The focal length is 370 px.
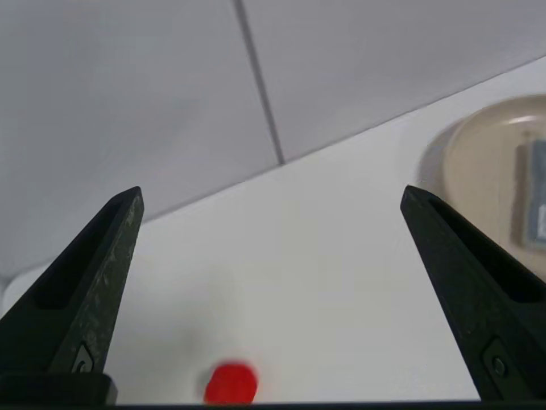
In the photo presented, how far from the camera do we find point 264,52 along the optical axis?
33.9 cm

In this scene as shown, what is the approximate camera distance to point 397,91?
44.6 centimetres

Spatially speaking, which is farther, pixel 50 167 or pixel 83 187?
pixel 83 187

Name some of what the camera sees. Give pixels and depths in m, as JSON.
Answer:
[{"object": "plate", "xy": [478, 170], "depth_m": 0.422}]

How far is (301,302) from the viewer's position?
39.4cm

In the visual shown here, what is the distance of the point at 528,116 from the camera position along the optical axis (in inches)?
17.28

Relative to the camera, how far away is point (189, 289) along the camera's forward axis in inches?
16.63

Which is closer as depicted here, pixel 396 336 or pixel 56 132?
pixel 56 132

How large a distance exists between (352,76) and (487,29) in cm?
15.7

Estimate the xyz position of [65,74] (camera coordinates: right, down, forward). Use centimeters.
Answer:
(-16.9, -10.6, 28.2)

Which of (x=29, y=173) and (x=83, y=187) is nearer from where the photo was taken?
(x=29, y=173)

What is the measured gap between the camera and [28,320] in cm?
6.6

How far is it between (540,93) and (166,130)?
1.432 feet

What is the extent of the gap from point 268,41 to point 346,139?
0.19 meters

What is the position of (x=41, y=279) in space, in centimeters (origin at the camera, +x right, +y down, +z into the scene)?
(-5.1, 1.6, 7.6)

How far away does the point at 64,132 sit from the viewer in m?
0.32

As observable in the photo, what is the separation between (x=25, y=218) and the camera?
15.53 inches

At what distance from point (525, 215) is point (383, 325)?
181 millimetres
